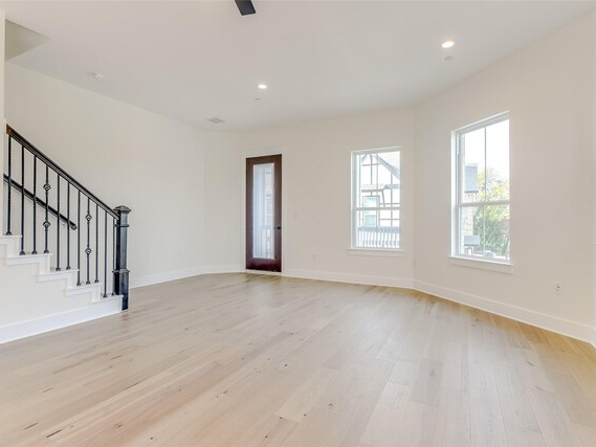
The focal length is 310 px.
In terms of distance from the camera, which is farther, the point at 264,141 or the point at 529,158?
the point at 264,141

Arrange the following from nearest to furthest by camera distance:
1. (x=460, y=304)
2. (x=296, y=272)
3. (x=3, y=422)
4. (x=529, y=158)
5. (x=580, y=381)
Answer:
(x=3, y=422), (x=580, y=381), (x=529, y=158), (x=460, y=304), (x=296, y=272)

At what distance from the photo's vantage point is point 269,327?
307cm

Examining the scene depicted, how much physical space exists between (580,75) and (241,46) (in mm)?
3134

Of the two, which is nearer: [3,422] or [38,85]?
[3,422]

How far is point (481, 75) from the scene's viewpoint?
12.2 ft

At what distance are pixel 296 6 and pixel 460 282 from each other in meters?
3.59

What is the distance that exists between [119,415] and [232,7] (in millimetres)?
2979

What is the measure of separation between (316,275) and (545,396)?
3945 millimetres

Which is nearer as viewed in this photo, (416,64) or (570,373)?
(570,373)

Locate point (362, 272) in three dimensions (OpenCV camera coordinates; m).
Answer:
(1.09, 0.83, 5.25)

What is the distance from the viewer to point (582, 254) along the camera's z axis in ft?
9.15

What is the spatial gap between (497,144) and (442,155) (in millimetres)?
722

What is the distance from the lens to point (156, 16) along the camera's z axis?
8.80ft

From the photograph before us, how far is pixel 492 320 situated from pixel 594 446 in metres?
1.96

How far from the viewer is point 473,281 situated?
3835mm

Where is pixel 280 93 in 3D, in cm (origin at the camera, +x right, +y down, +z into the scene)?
(-25, -181, 435)

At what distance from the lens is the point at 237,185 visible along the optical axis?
20.9 feet

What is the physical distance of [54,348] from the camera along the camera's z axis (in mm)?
2549

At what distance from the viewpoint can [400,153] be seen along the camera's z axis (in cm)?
500

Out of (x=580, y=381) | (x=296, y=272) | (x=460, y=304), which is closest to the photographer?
(x=580, y=381)

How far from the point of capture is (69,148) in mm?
4064

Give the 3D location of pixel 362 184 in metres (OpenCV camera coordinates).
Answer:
(1.12, -0.67, 5.40)
